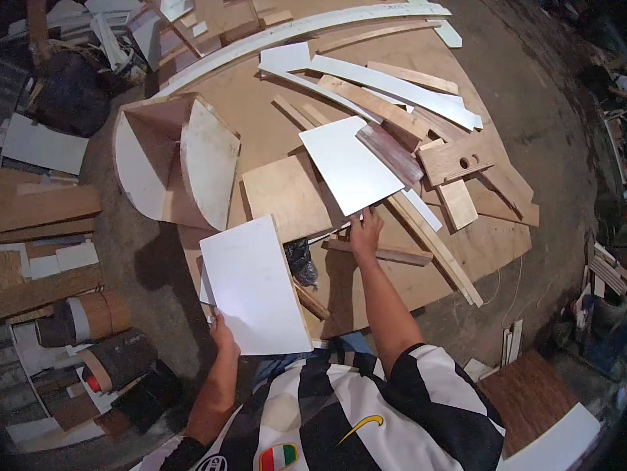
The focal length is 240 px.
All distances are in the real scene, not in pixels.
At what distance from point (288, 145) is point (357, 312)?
55.7 centimetres

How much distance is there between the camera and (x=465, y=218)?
2.087 ft

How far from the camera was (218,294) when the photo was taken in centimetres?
63.2

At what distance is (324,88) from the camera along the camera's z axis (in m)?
0.68

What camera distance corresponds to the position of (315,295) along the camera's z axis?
70.9 centimetres

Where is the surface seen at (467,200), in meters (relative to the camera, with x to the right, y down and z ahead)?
(0.481, -0.104, 0.634)

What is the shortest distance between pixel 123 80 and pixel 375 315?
2827mm

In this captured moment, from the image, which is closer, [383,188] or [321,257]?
[383,188]

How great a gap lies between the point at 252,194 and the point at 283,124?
0.821ft

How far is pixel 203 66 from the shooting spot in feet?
2.26

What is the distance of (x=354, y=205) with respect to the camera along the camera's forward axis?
2.042 ft

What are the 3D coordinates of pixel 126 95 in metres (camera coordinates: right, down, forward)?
(-1.998, -1.496, 1.664)

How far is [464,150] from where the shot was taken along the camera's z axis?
2.070 feet

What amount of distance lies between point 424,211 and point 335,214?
272 millimetres

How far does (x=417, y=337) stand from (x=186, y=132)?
2.116 feet

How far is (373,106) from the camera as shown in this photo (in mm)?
659

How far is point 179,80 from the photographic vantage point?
700 mm

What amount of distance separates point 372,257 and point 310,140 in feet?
1.17

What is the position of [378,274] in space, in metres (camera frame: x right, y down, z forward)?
(0.151, 0.090, 0.544)
